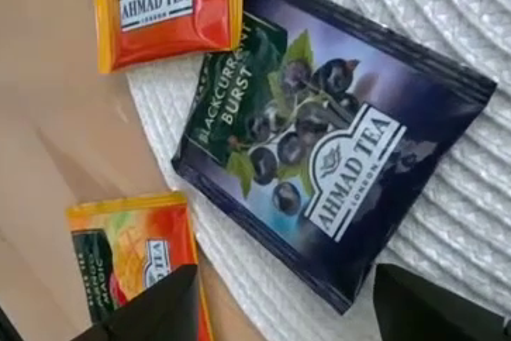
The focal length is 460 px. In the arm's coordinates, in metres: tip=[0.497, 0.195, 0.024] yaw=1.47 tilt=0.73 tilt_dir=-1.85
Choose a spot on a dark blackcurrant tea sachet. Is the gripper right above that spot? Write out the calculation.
Dark blackcurrant tea sachet: pixel (335, 161)
Spot straight below the gripper: (335, 262)
Offset right in the picture ~ -0.002 m
Offset up in the picture ~ 0.027 m
Picture right, in the arm's axes = (cos(yaw), sin(yaw)) = (cos(1.47), sin(1.47)) = (0.101, 0.995)
Picture up, in the arm's axes = (-sin(yaw), cos(yaw)) = (-0.995, 0.101)
Move = offset right * picture right + offset up * picture up = -0.002 * (0.101, 0.995) + 0.027 * (-0.995, 0.101) = (-0.027, 0.001) m
Target = tip + move = (0.497, 0.195) + (-0.027, 0.001) = (0.470, 0.196) m
Distance to move = sqrt((-0.027)**2 + 0.001**2) = 0.027 m
Lined up (within 0.02 m)? 0.027 >= 0.02, so no
